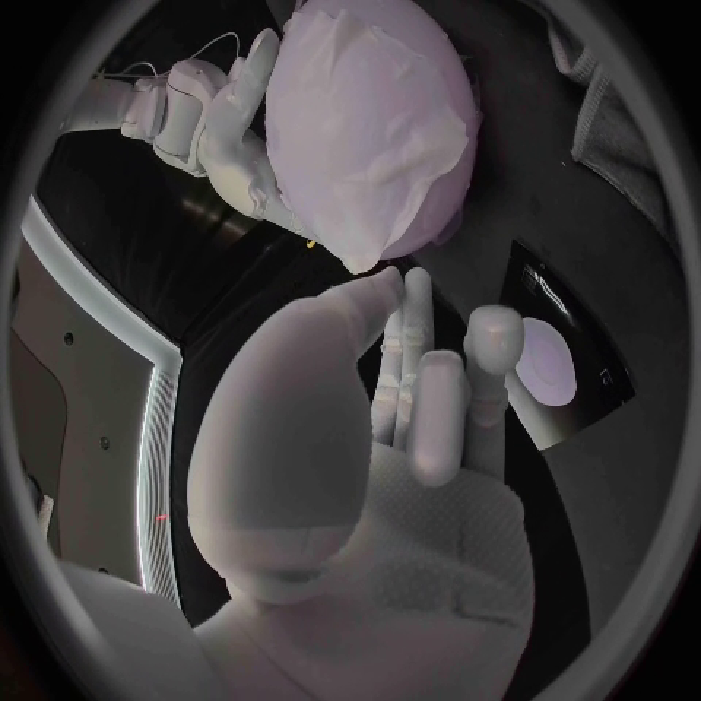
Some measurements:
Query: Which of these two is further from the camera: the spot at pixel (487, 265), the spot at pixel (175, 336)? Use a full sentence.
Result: Between the spot at pixel (487, 265) and the spot at pixel (175, 336), the greater distance from the camera belongs to the spot at pixel (175, 336).
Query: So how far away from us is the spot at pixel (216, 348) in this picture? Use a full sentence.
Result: The spot at pixel (216, 348) has a depth from the camera of 96.1 centimeters.
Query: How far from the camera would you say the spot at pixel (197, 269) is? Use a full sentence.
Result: The distance between the camera and the spot at pixel (197, 269) comes out to 90.8 centimeters.
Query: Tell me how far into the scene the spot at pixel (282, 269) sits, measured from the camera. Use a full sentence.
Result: The camera is separated from the spot at pixel (282, 269) by 98.0 centimeters.
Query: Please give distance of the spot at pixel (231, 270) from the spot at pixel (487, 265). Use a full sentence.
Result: The distance of the spot at pixel (231, 270) from the spot at pixel (487, 265) is about 123.9 centimeters.
